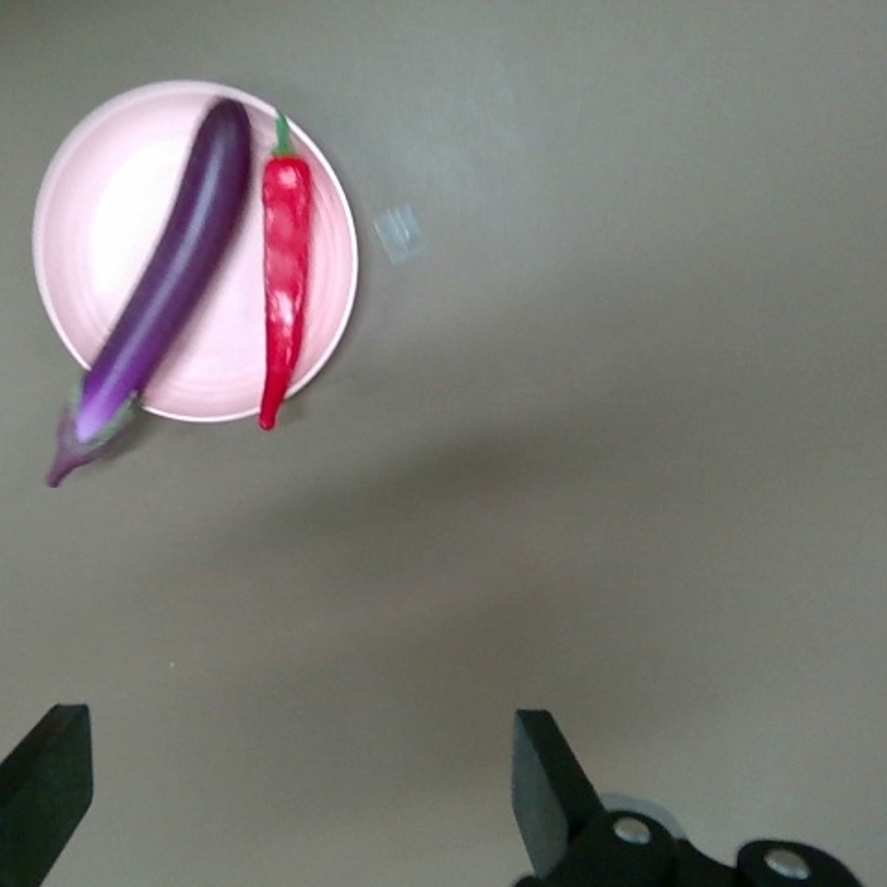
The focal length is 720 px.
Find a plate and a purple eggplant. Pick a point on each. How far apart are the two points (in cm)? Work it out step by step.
Plate: pixel (109, 185), depth ≈ 44.1 cm
Purple eggplant: pixel (211, 194), depth ≈ 40.3 cm
Gap across the image ≈ 7.3 cm
Depth gap = 44.1 − 40.3 = 3.8 cm
Total distance = √(gap across the image² + depth gap²) = √(7.3² + 3.8²) = 8.2 cm
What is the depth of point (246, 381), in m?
0.467
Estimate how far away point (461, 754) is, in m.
0.531
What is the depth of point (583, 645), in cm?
50.1
